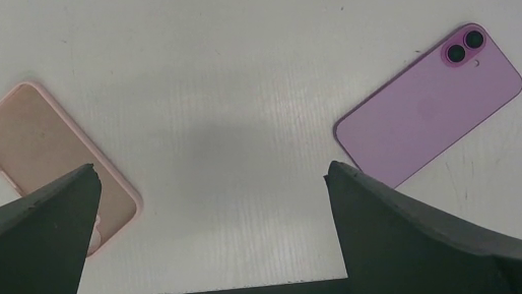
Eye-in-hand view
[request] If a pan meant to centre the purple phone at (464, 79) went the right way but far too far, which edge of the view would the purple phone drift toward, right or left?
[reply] left
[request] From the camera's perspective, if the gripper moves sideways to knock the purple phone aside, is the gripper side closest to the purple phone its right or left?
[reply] right
